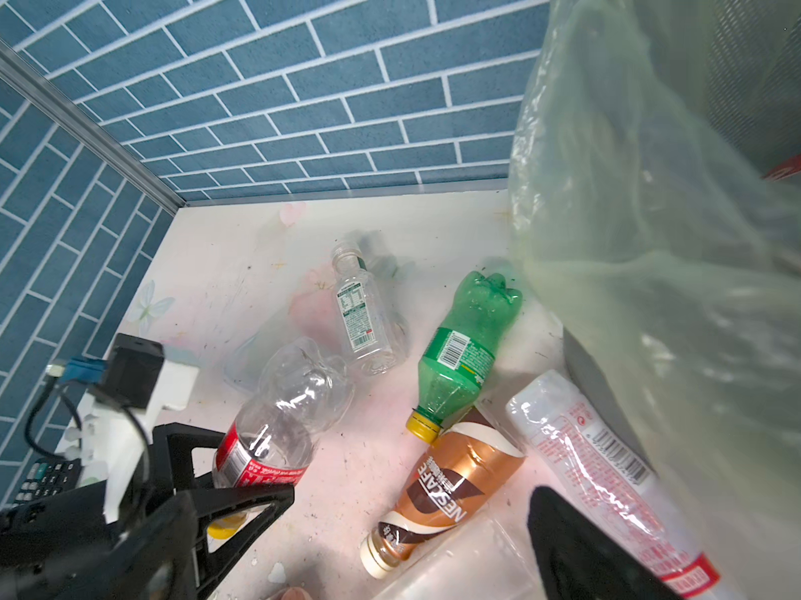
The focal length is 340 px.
Seen from the reverse side of a transparent slide of this photo, which side of the crushed red-labelled bottle located at 284,411 is the green bottle located at 457,357 on: left or right? -> left
To measure how far the crushed red-labelled bottle located at 284,411 is from the gripper, holding the tape's zero end at the gripper, which way would the tape run as seen from the camera, right or left? -> left
